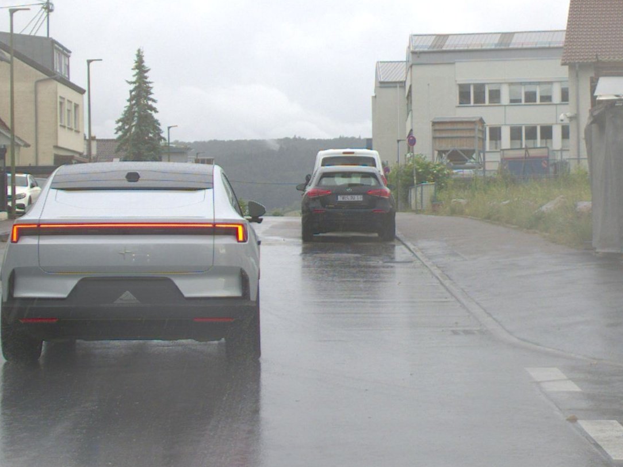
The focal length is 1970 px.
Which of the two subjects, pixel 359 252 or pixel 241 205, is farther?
pixel 359 252

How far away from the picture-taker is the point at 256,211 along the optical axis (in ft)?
53.8

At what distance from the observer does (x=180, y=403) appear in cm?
1414

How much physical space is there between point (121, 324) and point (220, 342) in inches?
28.8

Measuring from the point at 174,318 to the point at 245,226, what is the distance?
871 millimetres

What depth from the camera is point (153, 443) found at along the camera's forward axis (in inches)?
556

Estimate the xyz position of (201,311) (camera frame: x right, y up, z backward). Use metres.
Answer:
(-0.79, -0.56, -14.25)

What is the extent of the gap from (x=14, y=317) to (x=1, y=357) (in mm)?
314

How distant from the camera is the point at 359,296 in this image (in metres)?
37.1

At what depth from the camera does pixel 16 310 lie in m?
14.3

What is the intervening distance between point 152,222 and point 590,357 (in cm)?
360

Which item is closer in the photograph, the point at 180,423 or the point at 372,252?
the point at 180,423

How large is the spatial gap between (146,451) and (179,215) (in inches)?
66.4

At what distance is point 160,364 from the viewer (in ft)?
46.5

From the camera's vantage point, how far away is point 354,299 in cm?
3701

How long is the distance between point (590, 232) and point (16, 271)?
17.4 meters

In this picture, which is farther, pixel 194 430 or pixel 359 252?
pixel 359 252

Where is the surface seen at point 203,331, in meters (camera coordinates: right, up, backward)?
(-0.77, -0.70, -14.24)

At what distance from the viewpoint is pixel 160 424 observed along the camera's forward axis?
14.0 meters

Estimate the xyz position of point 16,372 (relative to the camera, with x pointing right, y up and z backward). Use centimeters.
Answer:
(-212, -100, -1427)

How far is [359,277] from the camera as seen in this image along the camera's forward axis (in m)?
37.0
